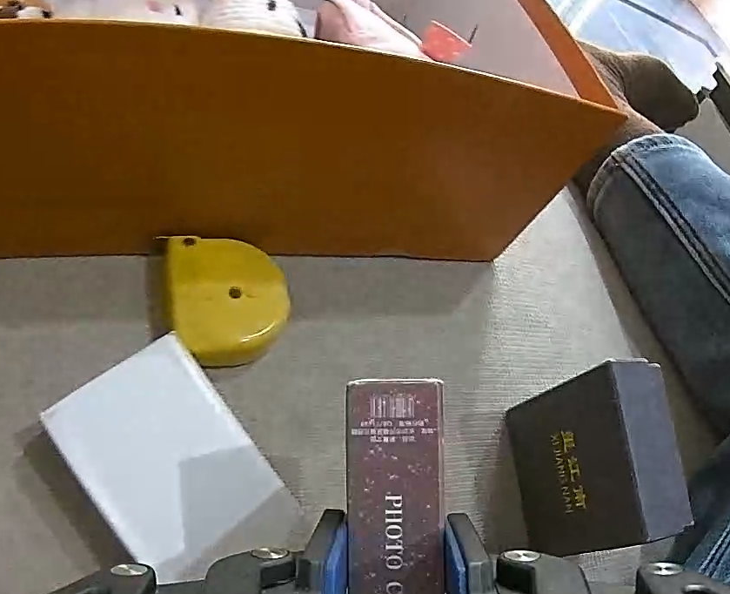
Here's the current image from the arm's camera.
What depth does the camera see the surface at column 143, row 232 at (centimeters)?
Answer:
Maybe 24.5 centimeters.
What distance separates the surface at column 358, row 447 from the surface at column 635, row 240 (centimeters)?
Answer:
About 29.5 centimeters.
please estimate depth for the surface at column 369, row 287
Answer in centimeters.
Answer:
Its depth is about 30.1 centimeters.
